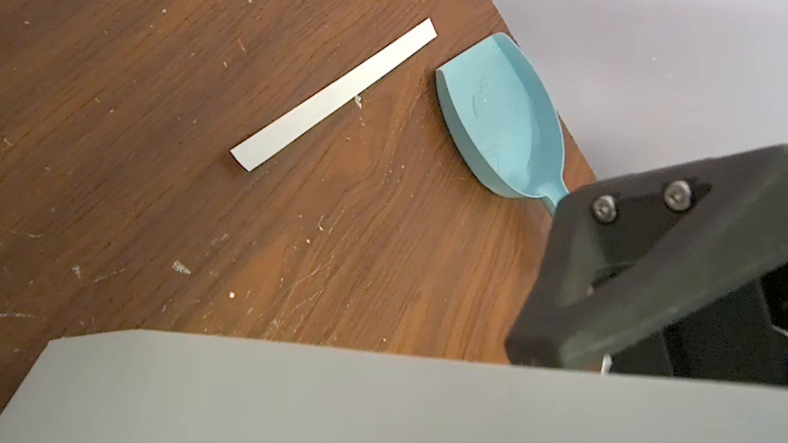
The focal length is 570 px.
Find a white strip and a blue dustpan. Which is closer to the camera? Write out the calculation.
White strip: pixel (313, 111), depth ≈ 35.5 cm
Blue dustpan: pixel (499, 111), depth ≈ 50.1 cm
Compare the depths: 35.5 < 50.1
Closer: white strip
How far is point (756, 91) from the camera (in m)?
0.531
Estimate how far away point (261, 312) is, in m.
0.300
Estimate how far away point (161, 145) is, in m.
0.284
